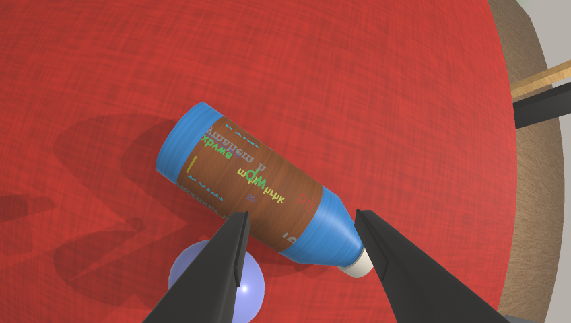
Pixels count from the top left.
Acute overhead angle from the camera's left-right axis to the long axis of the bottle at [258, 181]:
33°
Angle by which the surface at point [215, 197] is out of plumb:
45°
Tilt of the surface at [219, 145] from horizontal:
13°
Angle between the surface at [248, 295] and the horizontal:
37°
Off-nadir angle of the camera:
17°
